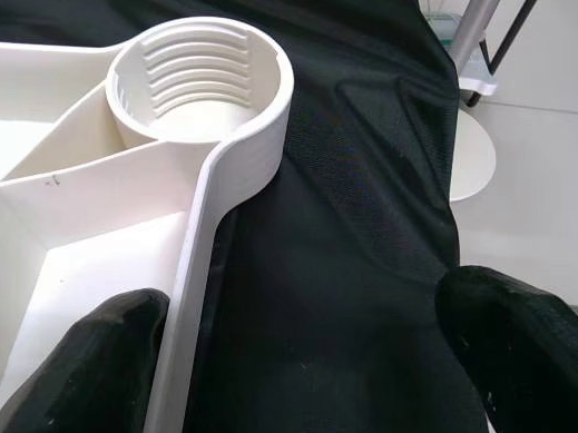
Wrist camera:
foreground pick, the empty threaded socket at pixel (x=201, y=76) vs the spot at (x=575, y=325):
spot at (x=575, y=325)
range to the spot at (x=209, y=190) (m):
0.111
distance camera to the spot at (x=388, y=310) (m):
0.136
